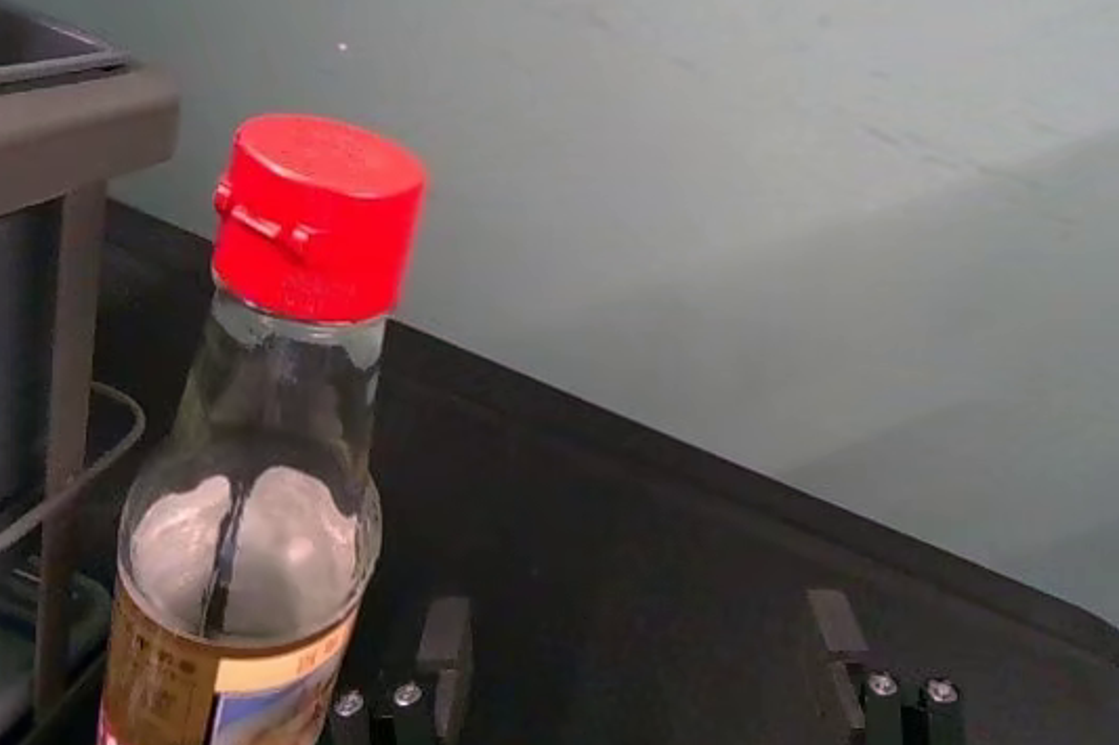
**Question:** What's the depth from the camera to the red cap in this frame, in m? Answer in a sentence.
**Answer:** The camera is 0.113 metres from the red cap.

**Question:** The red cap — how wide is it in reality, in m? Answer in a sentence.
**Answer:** I'd put it at 0.028 metres.

